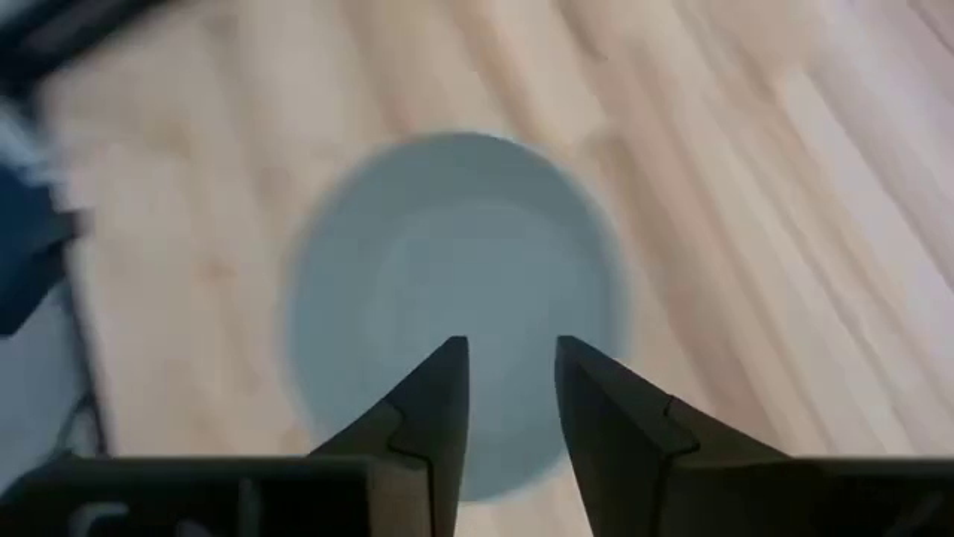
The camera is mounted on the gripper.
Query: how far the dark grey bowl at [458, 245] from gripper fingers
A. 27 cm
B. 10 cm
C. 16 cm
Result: C.
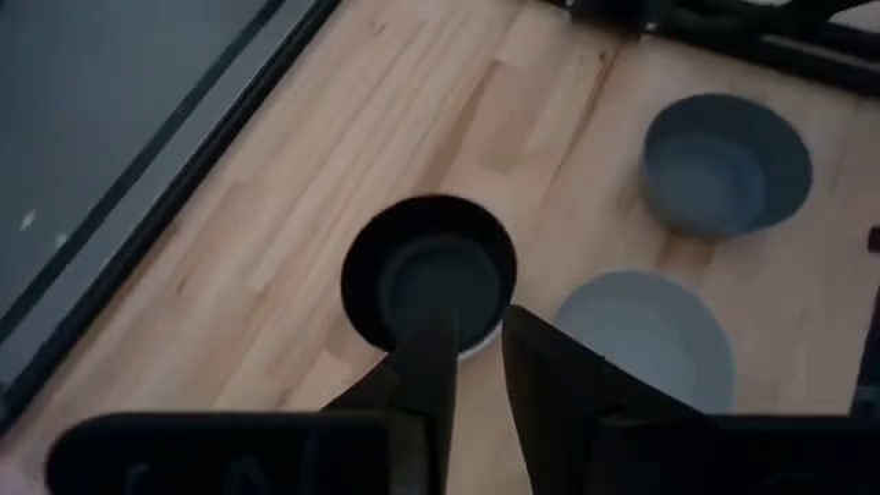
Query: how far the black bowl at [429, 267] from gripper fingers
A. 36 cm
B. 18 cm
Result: A.
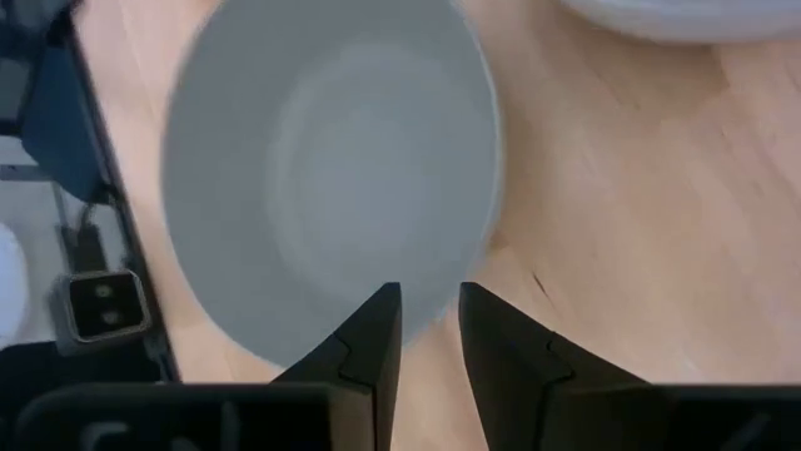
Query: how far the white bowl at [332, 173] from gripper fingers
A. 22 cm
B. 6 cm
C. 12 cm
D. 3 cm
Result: C.
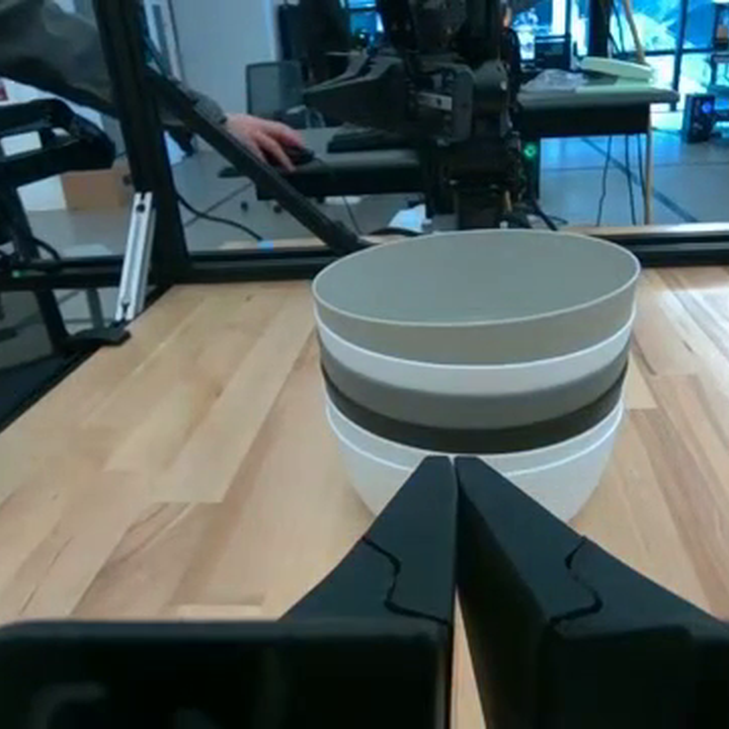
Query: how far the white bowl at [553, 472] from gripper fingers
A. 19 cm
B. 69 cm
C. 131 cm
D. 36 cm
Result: A.
